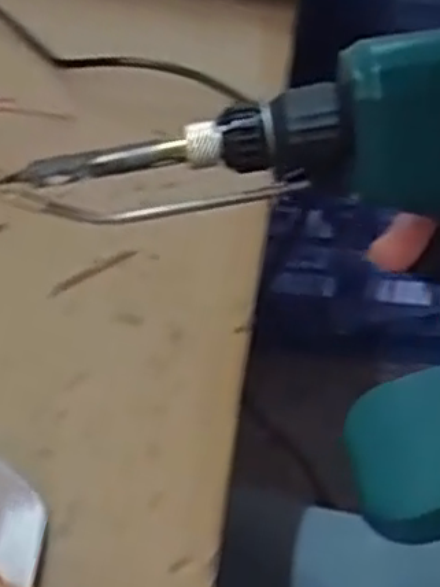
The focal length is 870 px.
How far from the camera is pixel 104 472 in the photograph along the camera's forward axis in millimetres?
321

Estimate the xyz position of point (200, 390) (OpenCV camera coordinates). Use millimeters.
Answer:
(-8, 38, 346)

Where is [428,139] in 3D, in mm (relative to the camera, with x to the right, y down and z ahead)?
(57, -43, 238)

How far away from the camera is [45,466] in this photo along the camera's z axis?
31.9cm

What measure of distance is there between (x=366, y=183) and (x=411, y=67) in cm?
3.7

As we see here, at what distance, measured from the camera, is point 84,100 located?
446mm

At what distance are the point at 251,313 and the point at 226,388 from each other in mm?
39

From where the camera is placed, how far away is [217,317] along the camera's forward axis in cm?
37.0

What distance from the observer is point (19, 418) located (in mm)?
331

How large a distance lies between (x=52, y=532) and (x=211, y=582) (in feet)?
0.188

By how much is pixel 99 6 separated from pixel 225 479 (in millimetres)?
310

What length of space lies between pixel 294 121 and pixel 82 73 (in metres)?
0.247

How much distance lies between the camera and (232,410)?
341mm

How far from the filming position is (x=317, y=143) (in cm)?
23.5

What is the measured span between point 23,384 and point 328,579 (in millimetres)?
245

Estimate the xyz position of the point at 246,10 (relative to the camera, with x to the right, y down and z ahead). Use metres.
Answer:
(0.015, -0.164, 0.499)

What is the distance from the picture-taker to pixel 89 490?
1.032ft

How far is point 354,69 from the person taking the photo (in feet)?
0.763
